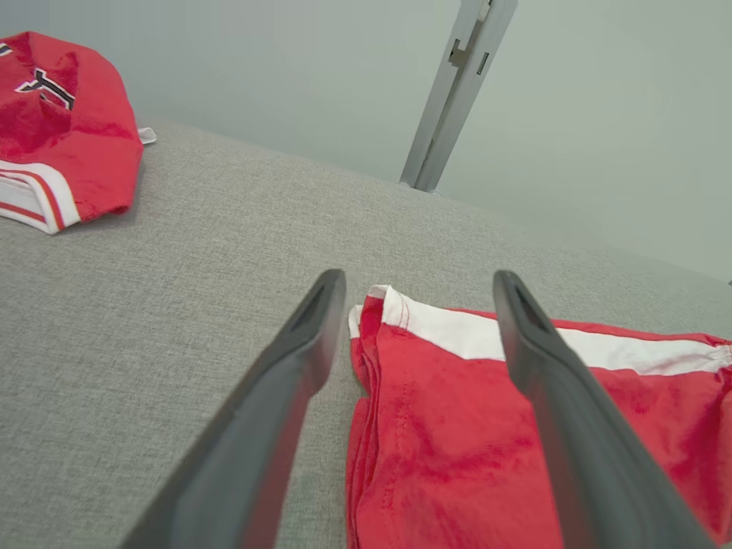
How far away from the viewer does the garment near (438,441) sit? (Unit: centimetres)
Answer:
Around 17.4 centimeters
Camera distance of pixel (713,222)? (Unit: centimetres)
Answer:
Around 80.4 centimeters
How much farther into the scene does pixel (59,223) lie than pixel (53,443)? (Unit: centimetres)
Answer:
Around 7.1 centimeters
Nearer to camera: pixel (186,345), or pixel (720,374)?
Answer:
Pixel (186,345)
